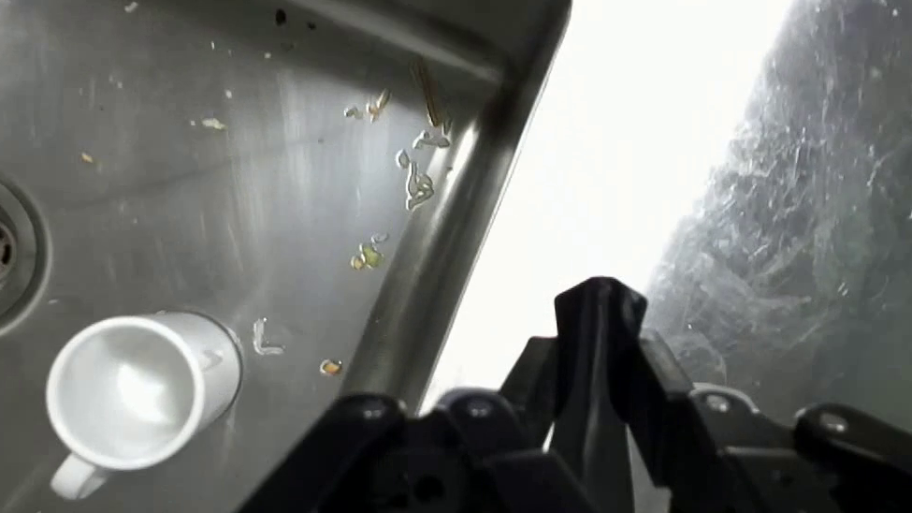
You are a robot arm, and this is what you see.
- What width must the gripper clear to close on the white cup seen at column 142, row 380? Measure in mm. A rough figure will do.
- That'd be about 83 millimeters.
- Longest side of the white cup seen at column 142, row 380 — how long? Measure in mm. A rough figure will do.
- Roughly 125 millimeters at its longest.
